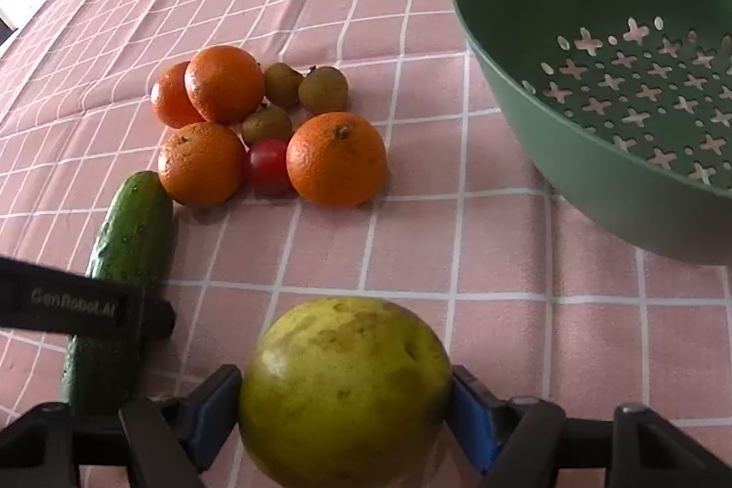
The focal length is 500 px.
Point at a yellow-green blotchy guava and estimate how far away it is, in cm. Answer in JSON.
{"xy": [344, 397], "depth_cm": 10.6}
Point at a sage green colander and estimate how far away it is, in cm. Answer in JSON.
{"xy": [649, 9], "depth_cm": 20.7}
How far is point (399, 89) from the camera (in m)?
0.255
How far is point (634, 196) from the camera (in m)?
0.117
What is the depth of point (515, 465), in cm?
7.0
